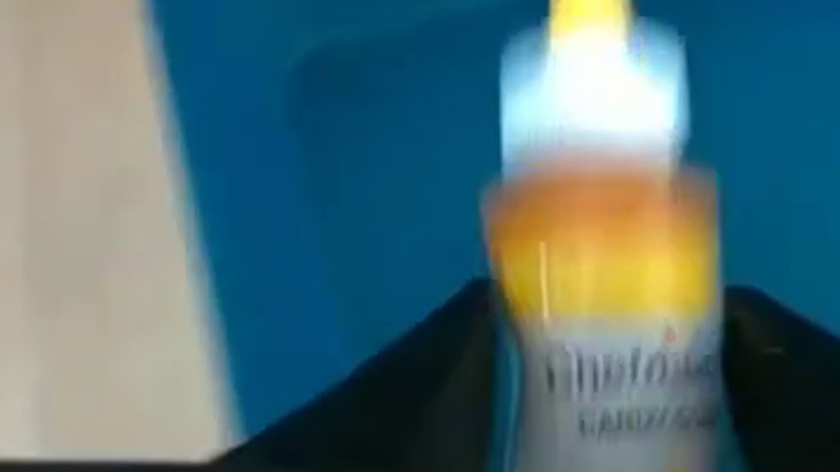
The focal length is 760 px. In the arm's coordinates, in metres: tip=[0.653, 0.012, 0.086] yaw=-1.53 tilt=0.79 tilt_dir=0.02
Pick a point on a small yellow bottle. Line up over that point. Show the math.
Small yellow bottle: pixel (604, 294)
Spot straight below the gripper: (605, 316)
Gap right in the picture ≈ -0.002 m
Gap up in the picture ≈ -0.003 m
Picture right, in the arm's axes = (cos(yaw), sin(yaw)) = (cos(-1.53), sin(-1.53)) = (0.041, -0.999)
Picture up, in the arm's axes = (-sin(yaw), cos(yaw)) = (0.999, 0.041)
Move = gap right * picture right + gap up * picture up = -0.002 * (0.041, -0.999) + (-0.003) * (0.999, 0.041) = (-0.003, 0.002) m
Target = tip + move = (0.653, 0.012) + (-0.003, 0.002) = (0.650, 0.014) m
Distance to move = sqrt((-0.003)^2 + 0.002^2) = 0.004 m
Lined up before moving (within 0.02 m)? 0.004 < 0.02, so yes
